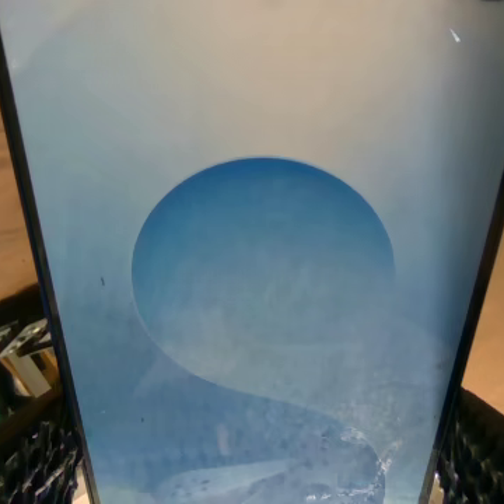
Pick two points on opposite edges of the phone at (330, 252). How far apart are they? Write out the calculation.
True span ≈ 7.3 cm
Edges: (34, 252), (494, 252)
Span in the image = 494 - 34 = 460 px
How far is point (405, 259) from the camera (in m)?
0.073
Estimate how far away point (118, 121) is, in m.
0.063
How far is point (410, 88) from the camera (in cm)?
6.3
